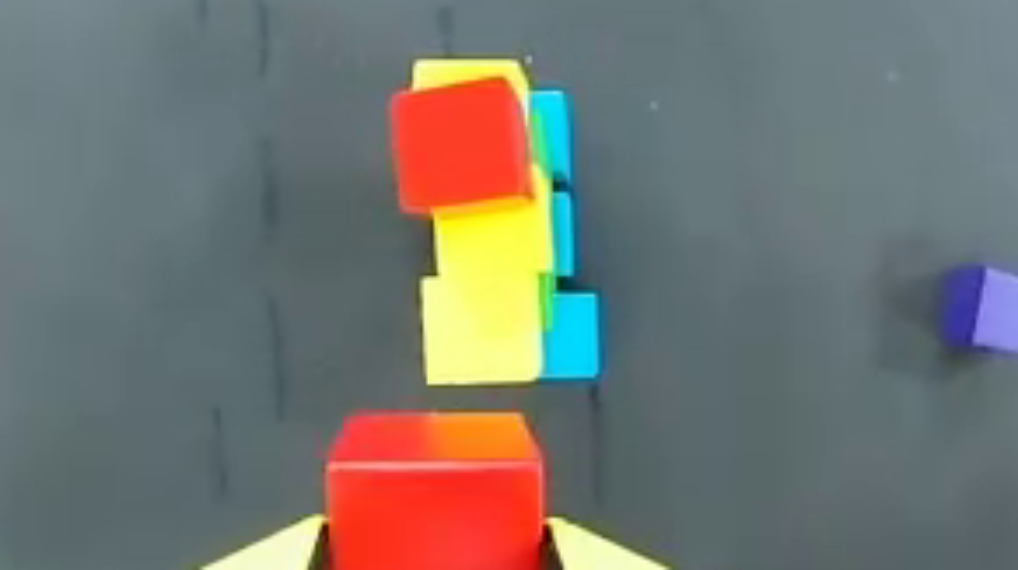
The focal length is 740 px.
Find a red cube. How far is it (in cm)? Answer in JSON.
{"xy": [435, 494], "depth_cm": 10.5}
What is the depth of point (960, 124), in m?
0.25
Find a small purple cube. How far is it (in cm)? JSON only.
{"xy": [995, 305], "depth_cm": 21.7}
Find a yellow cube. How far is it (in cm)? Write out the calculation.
Pixel: (481, 323)
Edges: (425, 332), (537, 328)
Span in pixels = sqrt((537 - 425)**2 + (332 - 328)**2) = 112 px
Physical span ~ 3.1 cm
Depth = focal length * physical span / span in pixels = 740 * 3.1 / 112 = 20.5 cm
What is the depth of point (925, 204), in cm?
25.2
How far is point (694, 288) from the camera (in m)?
0.27
